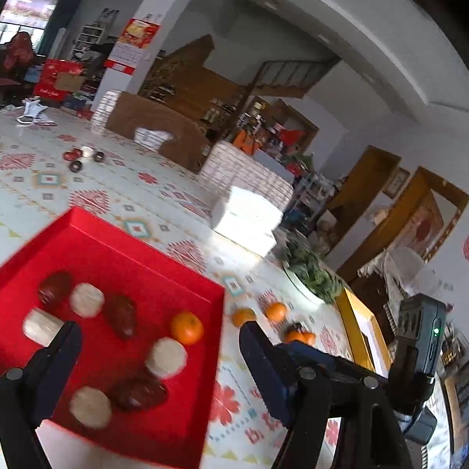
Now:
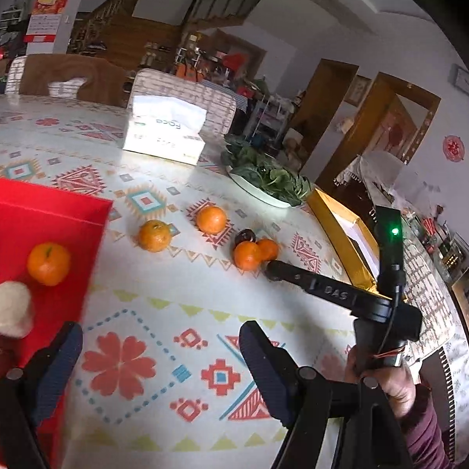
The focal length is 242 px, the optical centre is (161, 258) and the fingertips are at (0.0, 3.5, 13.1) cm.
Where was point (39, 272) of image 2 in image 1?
[185, 335]
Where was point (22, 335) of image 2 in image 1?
[168, 378]
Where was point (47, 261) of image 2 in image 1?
[191, 328]
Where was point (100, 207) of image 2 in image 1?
[219, 292]
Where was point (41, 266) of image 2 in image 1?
[187, 331]
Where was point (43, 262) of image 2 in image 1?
[188, 328]
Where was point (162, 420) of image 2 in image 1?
[239, 441]
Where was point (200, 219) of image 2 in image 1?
[269, 310]
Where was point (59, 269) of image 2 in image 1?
[197, 336]
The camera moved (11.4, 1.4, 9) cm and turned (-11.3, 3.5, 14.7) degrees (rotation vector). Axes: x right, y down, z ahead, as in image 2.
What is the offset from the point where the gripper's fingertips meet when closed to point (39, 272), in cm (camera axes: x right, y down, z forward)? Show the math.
Match in image 1: (185, 335)
Lens distortion: too large to triangulate
Depth ≈ 16.4 cm
Right of the camera ≈ -9.1 cm
Down from the camera ≈ 1.0 cm
Offset = (right, down, depth) - fingertips = (-9.1, 1.0, 16.4) - (0.0, 3.5, 13.1) = (-9.1, -2.5, 3.3) cm
Is that point where the fingertips would close? no
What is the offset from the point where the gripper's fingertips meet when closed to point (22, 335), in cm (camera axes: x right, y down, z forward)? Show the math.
Match in image 1: (168, 378)
Lens distortion: too large to triangulate
Depth ≈ 14.3 cm
Right of the camera ≈ -9.8 cm
Down from the camera ≈ 5.4 cm
Offset = (right, down, depth) - fingertips = (-9.8, 5.4, 14.3) - (0.0, 3.5, 13.1) = (-9.8, 1.9, 1.2) cm
Is that point where the fingertips would close? no
